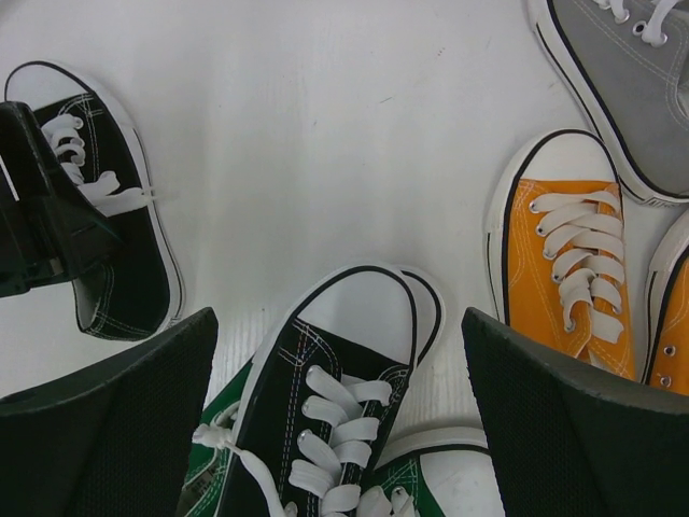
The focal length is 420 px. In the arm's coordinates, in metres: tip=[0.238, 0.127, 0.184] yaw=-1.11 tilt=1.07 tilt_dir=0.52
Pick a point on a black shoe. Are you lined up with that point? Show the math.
Black shoe: pixel (130, 298)
Spot straight below the gripper: (355, 328)
Offset right in the image ≈ -0.164 m
Offset up in the image ≈ 0.023 m
Image right, in the arm's axes = (cos(yaw), sin(yaw)) = (cos(-1.11), sin(-1.11)) = (0.445, -0.896)
Image up, in the arm's axes = (-sin(yaw), cos(yaw)) = (0.896, 0.445)
Move = offset right * image right + offset up * image up = -0.164 * (0.445, -0.896) + 0.023 * (0.896, 0.445) = (-0.052, 0.157) m
Target = tip + move = (0.238, 0.127) + (-0.052, 0.157) = (0.186, 0.284) m
Distance to move = sqrt((-0.052)^2 + 0.157^2) = 0.165 m
Lined up (within 0.02 m)? 0.165 >= 0.02, so no
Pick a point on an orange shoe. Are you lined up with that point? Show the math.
Orange shoe: pixel (556, 248)
Spot straight below the gripper: (355, 328)
Offset right in the image ≈ 0.128 m
Offset up in the image ≈ 0.051 m
Image right, in the arm's axes = (cos(yaw), sin(yaw)) = (cos(-1.11), sin(-1.11)) = (0.445, -0.896)
Image up, in the arm's axes = (-sin(yaw), cos(yaw)) = (0.896, 0.445)
Move = offset right * image right + offset up * image up = 0.128 * (0.445, -0.896) + 0.051 * (0.896, 0.445) = (0.103, -0.092) m
Target = tip + move = (0.238, 0.127) + (0.103, -0.092) = (0.341, 0.035) m
Distance to move = sqrt(0.103^2 + (-0.092)^2) = 0.138 m
Lined up (within 0.02 m)? 0.138 >= 0.02, so no
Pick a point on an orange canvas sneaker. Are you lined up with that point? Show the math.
Orange canvas sneaker: pixel (665, 372)
Spot straight below the gripper: (355, 328)
Offset right in the image ≈ 0.191 m
Offset up in the image ≈ -0.028 m
Image right, in the arm's axes = (cos(yaw), sin(yaw)) = (cos(-1.11), sin(-1.11)) = (0.445, -0.896)
Image up, in the arm's axes = (-sin(yaw), cos(yaw)) = (0.896, 0.445)
Move = offset right * image right + offset up * image up = 0.191 * (0.445, -0.896) + (-0.028) * (0.896, 0.445) = (0.060, -0.184) m
Target = tip + move = (0.238, 0.127) + (0.060, -0.184) = (0.298, -0.057) m
Distance to move = sqrt(0.060^2 + (-0.184)^2) = 0.194 m
Lined up (within 0.02 m)? 0.194 >= 0.02, so no
